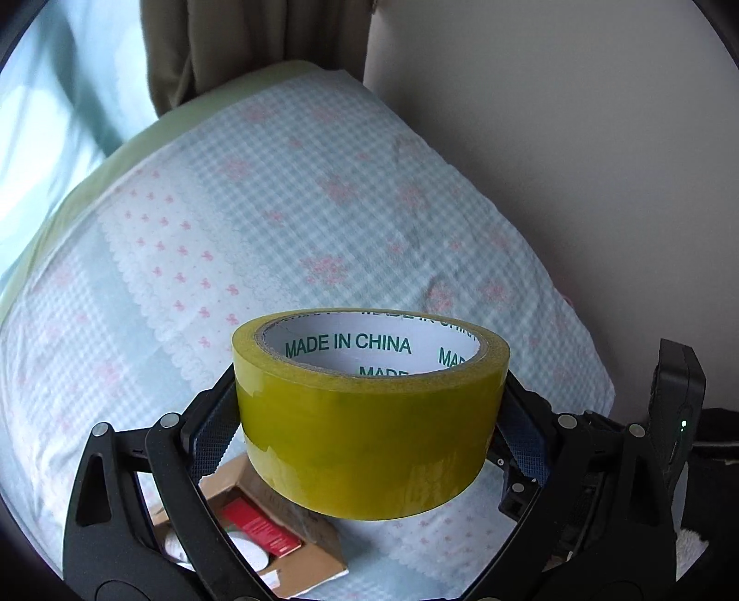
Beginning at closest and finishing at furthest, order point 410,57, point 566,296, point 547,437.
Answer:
point 547,437 < point 410,57 < point 566,296

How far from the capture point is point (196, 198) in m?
0.349

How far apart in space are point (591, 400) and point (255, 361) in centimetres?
62.2

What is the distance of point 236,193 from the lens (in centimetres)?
36.4

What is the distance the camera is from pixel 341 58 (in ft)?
1.720

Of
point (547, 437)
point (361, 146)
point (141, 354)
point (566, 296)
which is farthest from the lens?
point (566, 296)

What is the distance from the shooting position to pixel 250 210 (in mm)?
363

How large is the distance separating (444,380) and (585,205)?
56.7 centimetres

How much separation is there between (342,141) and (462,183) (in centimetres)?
21.6

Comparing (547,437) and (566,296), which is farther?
(566,296)

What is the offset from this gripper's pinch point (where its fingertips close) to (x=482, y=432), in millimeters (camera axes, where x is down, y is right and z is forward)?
(12, 36, -55)

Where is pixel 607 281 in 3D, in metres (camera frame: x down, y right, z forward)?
(-0.004, 0.526, 0.469)

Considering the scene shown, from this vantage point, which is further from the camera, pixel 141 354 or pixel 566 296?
pixel 566 296

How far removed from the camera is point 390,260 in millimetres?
387

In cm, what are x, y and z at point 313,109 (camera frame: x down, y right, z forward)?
(-30.2, -9.8, 42.5)

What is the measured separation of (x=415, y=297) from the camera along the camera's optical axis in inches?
15.11

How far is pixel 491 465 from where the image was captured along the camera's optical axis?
1.124 ft

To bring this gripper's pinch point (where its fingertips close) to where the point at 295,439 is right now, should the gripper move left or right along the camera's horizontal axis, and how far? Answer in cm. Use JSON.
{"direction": "left", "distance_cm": 2.0}

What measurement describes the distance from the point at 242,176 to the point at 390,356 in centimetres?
36.3

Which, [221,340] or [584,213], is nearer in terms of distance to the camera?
[221,340]

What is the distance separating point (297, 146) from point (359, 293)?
0.247 m

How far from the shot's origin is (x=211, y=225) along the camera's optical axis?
345 mm

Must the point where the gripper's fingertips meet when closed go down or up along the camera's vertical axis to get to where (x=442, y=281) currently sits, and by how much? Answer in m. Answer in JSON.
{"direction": "up", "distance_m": 0.037}

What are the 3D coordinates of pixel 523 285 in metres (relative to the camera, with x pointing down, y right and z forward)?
(0.003, 0.257, 0.429)

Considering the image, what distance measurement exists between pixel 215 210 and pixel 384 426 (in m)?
0.389

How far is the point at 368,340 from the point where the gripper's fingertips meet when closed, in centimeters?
0.9

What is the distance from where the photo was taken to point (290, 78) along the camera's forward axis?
0.437 metres
